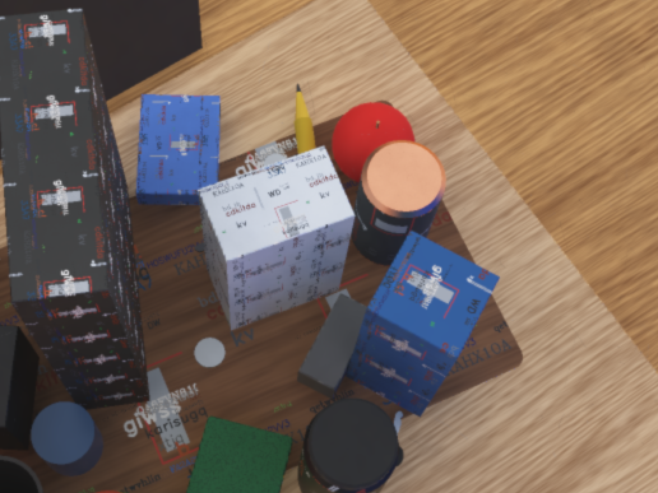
* **the box at (68, 209) depth value:** 0.713 metres
* **point (3, 449) depth:** 0.956 metres
* **the jar at (347, 456) range from camera:** 0.825 metres
* **the can at (395, 199) camera range:** 0.920 metres
* **distance camera to the cylinder at (66, 438):** 0.908 metres
* **spatial distance the cylinder at (66, 438) to point (3, 449):** 0.080 metres
* **the box at (68, 209) distance from the jar at (347, 456):** 0.262 metres
* **estimated depth of point (137, 177):** 1.017 metres
